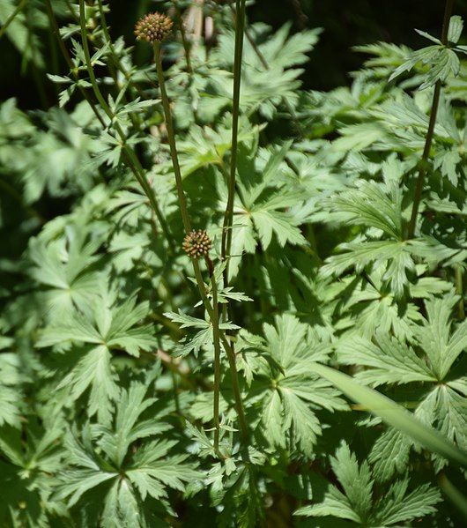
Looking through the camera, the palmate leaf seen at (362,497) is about 46.4 centimeters away.
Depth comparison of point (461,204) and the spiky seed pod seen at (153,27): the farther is point (461,204).
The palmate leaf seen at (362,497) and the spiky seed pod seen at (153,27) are 25.4 centimeters apart.
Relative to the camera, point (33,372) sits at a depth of 58.5 centimeters.
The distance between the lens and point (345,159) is 59.5 centimeters.
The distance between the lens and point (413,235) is 52.3 centimeters.
